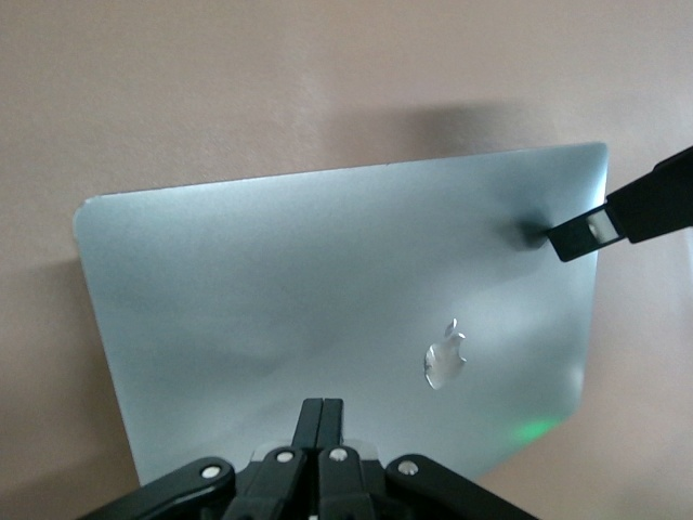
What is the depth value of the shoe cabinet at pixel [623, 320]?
No shoe cabinet in view, so I can't say.
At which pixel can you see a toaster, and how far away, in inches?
No toaster in view, so I can't say.
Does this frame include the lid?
Yes.
